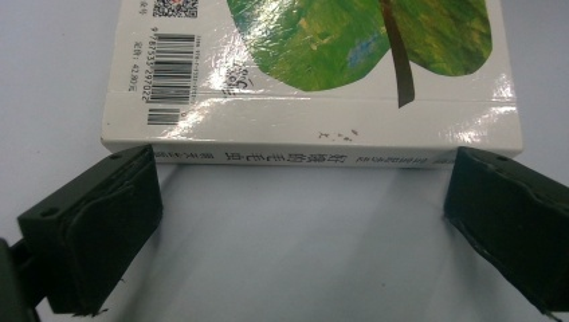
**Question:** Which is further into the scene, pixel column 550, row 215 or the book at column 316, row 74?
**Answer:** The book at column 316, row 74

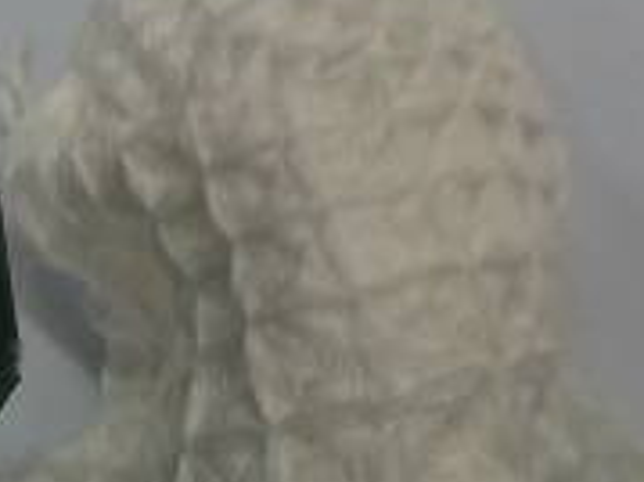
**Question:** Which is further into the scene, pixel column 55, row 275 or pixel column 555, row 26?
**Answer:** Pixel column 555, row 26

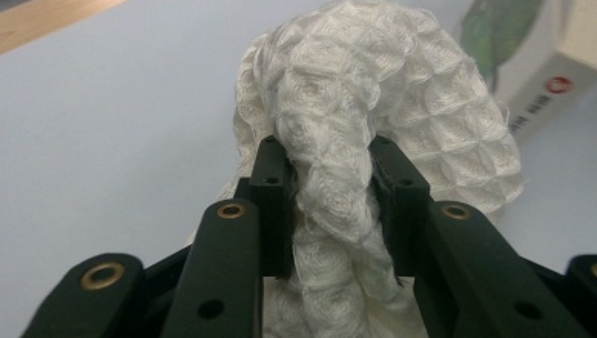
**Question:** Which is further into the scene, the cloth at column 362, row 89 or pixel column 547, row 218?
**Answer:** Pixel column 547, row 218

